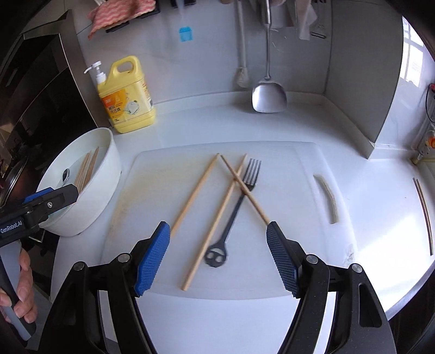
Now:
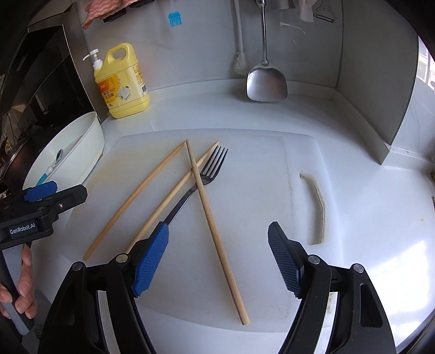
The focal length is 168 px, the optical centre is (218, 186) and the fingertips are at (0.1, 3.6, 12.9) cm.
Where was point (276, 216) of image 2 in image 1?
[304, 209]
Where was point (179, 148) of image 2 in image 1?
[214, 161]
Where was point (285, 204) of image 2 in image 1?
[309, 198]
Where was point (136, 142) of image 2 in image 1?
[162, 157]
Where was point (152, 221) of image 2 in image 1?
[215, 227]
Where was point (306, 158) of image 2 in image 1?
[314, 162]
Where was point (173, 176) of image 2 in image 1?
[218, 187]
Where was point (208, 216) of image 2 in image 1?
[263, 216]
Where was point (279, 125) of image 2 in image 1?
[286, 134]
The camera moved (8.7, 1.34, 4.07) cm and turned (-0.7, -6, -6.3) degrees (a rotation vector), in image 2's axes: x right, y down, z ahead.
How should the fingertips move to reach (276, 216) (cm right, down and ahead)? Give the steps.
Same point in image 1: (304, 209)
Lens distortion: too large to triangulate
Estimated depth ≈ 16.8 cm
Right of the camera ≈ 6.1 cm
Down from the camera ≈ 3.1 cm
Offset = (right, down, depth) - fingertips = (6.1, 3.1, 16.8) - (0.1, 3.6, 12.9) = (6.0, -0.5, 3.9) cm
Is that point where the fingertips would close? no
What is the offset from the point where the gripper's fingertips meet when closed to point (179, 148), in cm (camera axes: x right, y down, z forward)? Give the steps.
Same point in image 1: (214, 161)
Lens distortion: small
Without the rotation = (214, 161) rotated by (0.7, 6, 6.3) degrees = (235, 159)
Parallax in x = 235 - 179 = 56 px
Pixels from centre = 235 - 218 = 17 px
Depth = (focal length × move right - pixels from centre × move ahead) / parallax = (168 × 8.7 - 17 × 4.07) / 56 = (1461.6 - 69.19) / 56 = 1392.41 / 56 = 24.9 cm
Right of the camera ≈ -6.0 cm
Down from the camera ≈ -5.8 cm
Offset = (right, down, depth) - fingertips = (-6.0, -5.8, 24.9) - (0.1, 3.6, 12.9) = (-6.1, -9.4, 12.0) cm
Is that point where the fingertips would close? no
